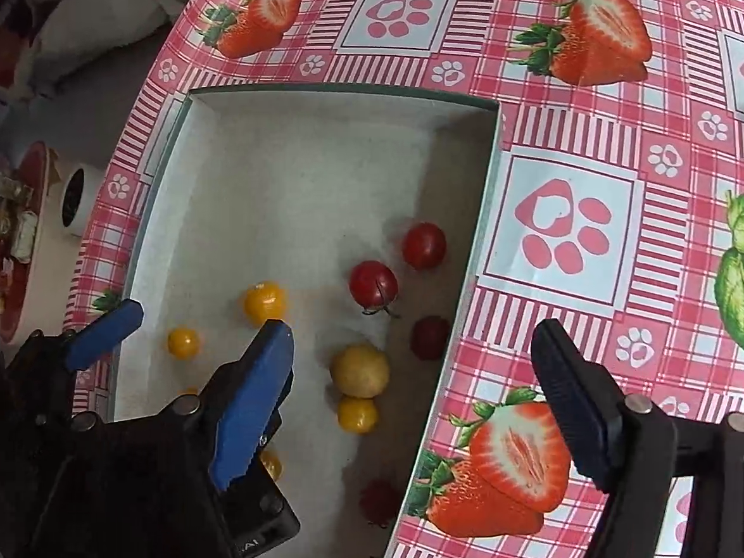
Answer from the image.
If the red cherry tomato at (425, 239) and the yellow tomato at (183, 339) swapped places, would the red cherry tomato at (425, 239) end up farther left in the picture?

Yes

A person stands across from the camera looking straight at it. To that person, is the red cherry tomato at (425, 239) on the left or right side of the yellow tomato at (183, 339)?

Left

Sweeping a ruler's edge top-to-bottom across the picture, which object does it meet first, the yellow tomato at (183, 339) or the red cherry tomato at (425, 239)?

The red cherry tomato

